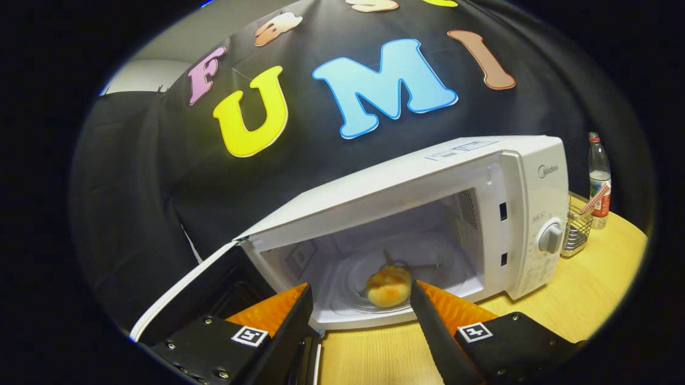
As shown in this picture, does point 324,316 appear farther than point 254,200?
No

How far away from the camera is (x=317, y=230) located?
16.9 cm

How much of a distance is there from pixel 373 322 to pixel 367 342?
4.3 centimetres

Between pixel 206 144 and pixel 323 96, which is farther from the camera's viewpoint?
pixel 206 144

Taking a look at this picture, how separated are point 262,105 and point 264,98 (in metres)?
0.03

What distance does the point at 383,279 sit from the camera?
0.25 meters

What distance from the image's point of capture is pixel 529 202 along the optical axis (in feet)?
0.38

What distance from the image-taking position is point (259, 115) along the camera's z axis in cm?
56.2

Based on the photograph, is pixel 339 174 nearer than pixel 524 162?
No

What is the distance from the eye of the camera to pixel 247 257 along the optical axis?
7.91 inches

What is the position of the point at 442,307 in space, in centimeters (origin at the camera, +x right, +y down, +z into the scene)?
(5.8, 7.7, 8.8)

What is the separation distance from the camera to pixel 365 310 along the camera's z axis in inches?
9.25

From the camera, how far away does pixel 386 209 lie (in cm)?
15.4

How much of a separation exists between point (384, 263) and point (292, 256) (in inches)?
6.51

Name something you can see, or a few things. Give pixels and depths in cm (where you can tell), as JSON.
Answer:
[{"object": "plastic bottle", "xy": [599, 179]}, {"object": "glass turntable", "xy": [356, 279]}, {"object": "white microwave", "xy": [429, 182], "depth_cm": 14.5}, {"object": "wooden table", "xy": [600, 279]}, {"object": "metal wire holder", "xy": [576, 227]}, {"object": "round browned bun", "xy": [389, 287], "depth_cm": 23.1}]

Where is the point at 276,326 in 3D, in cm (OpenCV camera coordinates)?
(-3.8, 7.9, 7.8)

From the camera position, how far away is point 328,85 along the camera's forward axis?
0.51m

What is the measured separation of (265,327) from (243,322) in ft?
0.05
